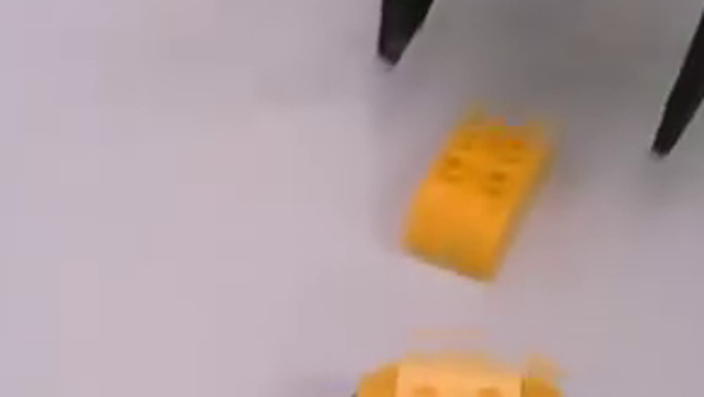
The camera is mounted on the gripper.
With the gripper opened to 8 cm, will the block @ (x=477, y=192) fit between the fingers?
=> yes
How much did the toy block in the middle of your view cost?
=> I can't tell from the photo.
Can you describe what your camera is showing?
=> I see a blurry view of a yellow toy block with a curved end on a pale surface, two dark pointed tips at the top, and part of another yellow-orange object with a lighter peach section at the bottom edge.
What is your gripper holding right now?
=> Nothing that I can see.
